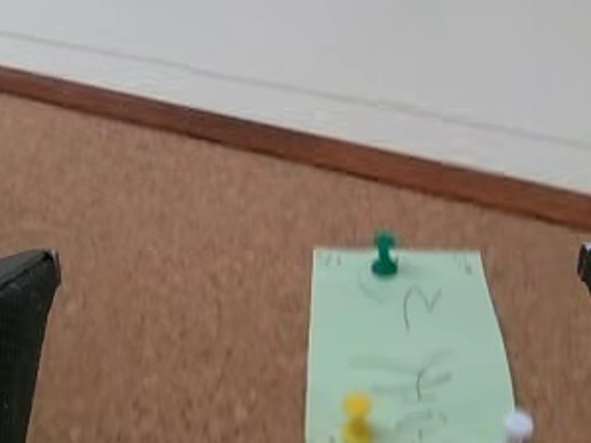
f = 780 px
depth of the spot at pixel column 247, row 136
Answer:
Approx. 29.3 cm.
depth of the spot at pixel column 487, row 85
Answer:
Approx. 35.6 cm.
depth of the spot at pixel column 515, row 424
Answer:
Approx. 18.7 cm.
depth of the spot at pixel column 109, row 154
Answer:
Approx. 28.5 cm.
